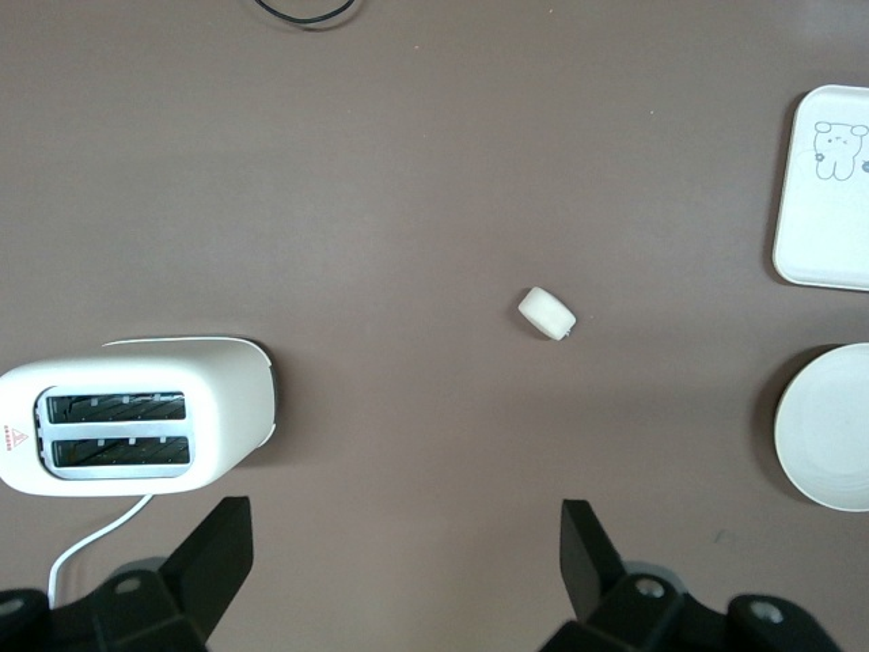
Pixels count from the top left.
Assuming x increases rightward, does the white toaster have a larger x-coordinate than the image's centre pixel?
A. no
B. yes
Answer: A. no
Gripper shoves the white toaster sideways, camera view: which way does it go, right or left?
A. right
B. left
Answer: B. left
